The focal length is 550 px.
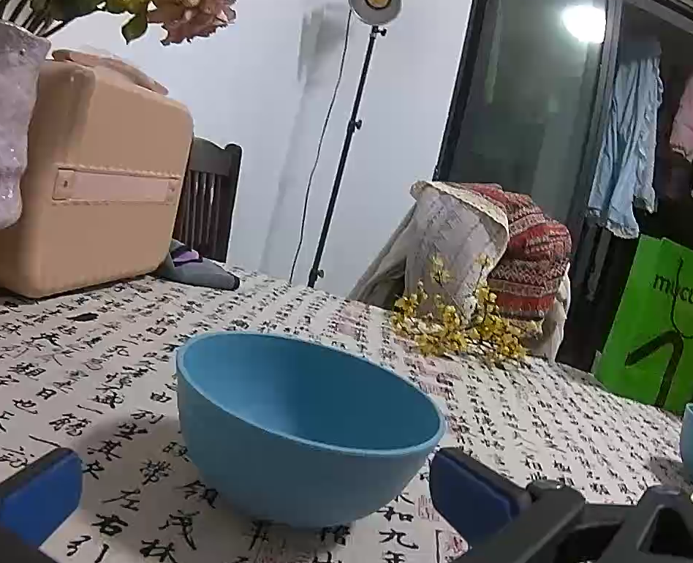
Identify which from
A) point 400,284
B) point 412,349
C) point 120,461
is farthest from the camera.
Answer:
point 400,284

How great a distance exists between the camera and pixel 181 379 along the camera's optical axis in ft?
0.828

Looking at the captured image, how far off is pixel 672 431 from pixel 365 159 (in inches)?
65.13

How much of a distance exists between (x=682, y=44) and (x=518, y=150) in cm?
144.4

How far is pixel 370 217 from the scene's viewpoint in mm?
2169

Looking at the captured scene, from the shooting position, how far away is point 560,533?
0.082 metres

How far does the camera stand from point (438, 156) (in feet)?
7.227

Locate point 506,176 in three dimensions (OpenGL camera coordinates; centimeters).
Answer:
(72.1, 46.8, -234.6)

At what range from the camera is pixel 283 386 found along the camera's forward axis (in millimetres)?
362

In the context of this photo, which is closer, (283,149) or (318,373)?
(318,373)

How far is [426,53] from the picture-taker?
214.6cm

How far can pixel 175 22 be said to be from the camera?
40.2 centimetres

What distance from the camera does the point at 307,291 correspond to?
0.936 metres

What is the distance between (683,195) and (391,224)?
2082 mm

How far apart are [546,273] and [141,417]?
127.5cm

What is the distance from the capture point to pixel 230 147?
4.651 feet

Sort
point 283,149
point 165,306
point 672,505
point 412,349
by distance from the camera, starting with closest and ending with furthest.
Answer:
1. point 672,505
2. point 165,306
3. point 412,349
4. point 283,149

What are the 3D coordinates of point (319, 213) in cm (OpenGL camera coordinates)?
(-10.1, 26.4, -212.5)

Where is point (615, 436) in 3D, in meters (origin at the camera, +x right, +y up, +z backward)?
(0.347, -0.186, -0.612)

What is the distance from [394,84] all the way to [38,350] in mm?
2015

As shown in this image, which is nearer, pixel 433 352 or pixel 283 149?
pixel 433 352

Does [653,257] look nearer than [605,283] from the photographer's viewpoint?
Yes

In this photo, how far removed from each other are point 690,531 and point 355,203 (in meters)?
2.111
